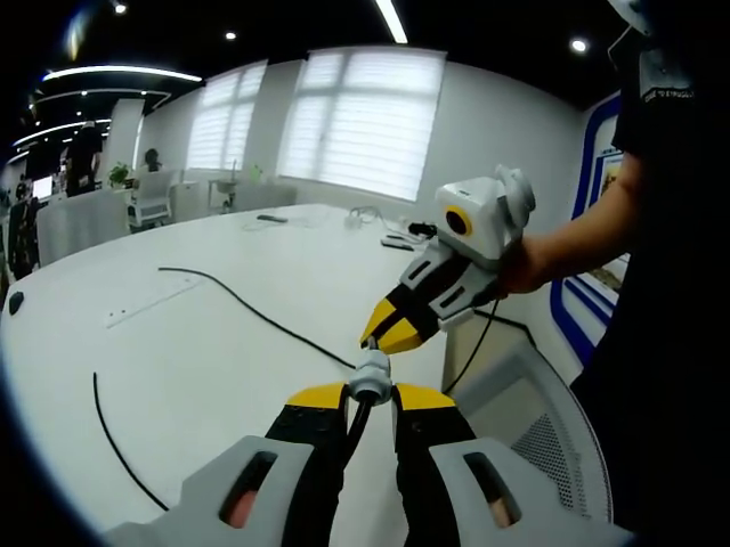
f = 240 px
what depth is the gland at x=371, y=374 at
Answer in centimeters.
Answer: Estimated at 11.1 cm.
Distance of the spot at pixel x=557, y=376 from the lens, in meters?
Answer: It's about 0.190 m away.
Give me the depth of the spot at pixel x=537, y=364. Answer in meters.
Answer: It's 0.225 m away.
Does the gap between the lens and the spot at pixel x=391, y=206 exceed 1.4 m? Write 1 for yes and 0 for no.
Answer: 1
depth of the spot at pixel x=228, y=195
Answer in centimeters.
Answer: I'd estimate 270.3 cm.
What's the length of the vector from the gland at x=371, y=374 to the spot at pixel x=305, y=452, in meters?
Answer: That's roughly 0.060 m.
